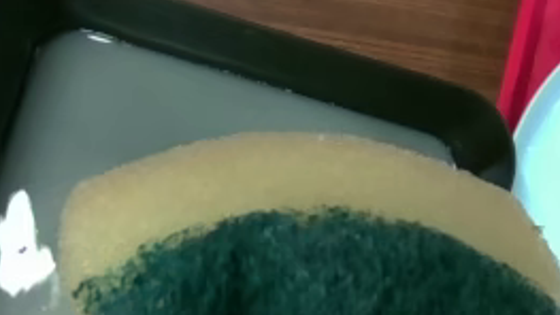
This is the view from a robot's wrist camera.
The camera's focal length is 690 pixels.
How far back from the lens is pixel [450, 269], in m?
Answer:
0.068 meters.
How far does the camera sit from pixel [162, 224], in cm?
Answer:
6.9 centimeters.
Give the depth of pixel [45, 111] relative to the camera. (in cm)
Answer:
26.8 centimeters.
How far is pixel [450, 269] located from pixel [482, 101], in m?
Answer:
0.178 meters.
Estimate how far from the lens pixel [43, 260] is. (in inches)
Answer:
10.2 inches.
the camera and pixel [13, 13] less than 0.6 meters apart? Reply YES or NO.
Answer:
YES.
